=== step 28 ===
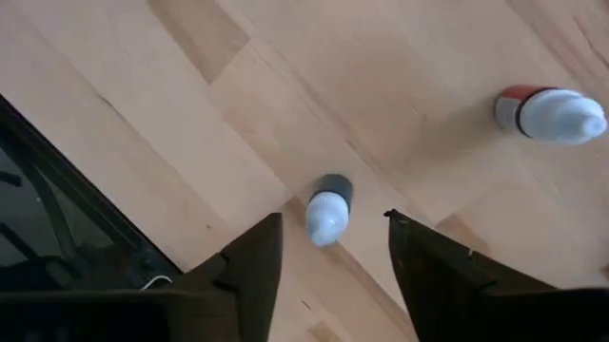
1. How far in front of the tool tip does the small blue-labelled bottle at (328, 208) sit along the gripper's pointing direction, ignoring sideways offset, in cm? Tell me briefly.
1.6cm in the pointing direction.
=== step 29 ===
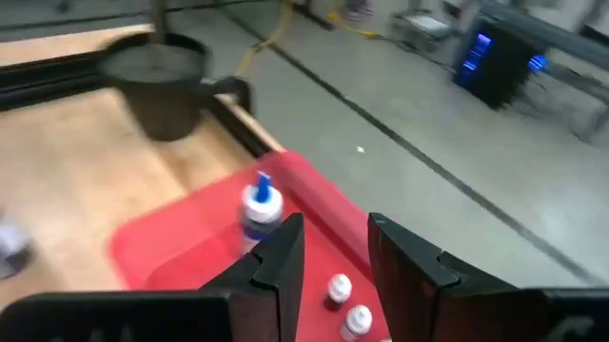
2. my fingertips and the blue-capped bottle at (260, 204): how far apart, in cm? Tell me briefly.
Roughly 13.4cm.
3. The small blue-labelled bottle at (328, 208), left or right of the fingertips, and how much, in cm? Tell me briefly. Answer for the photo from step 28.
It's 0.3cm to the left.
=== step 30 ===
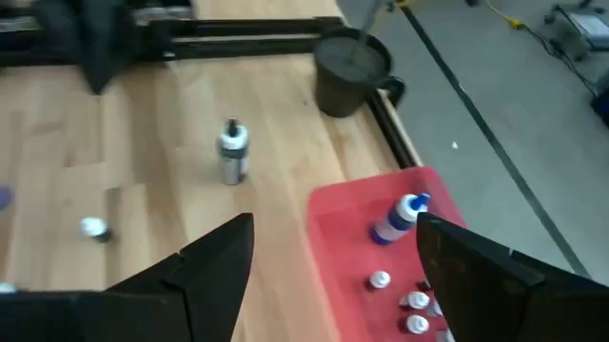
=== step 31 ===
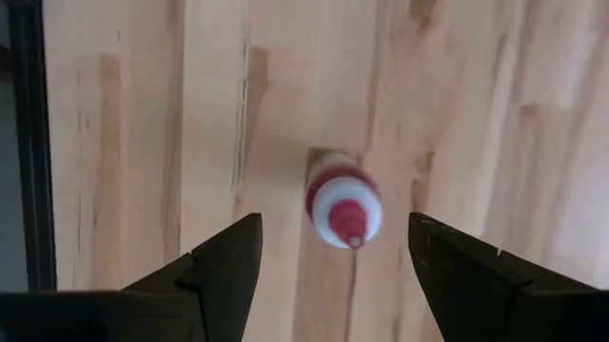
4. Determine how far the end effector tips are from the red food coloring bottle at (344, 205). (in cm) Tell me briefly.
My estimate: 0.9cm.
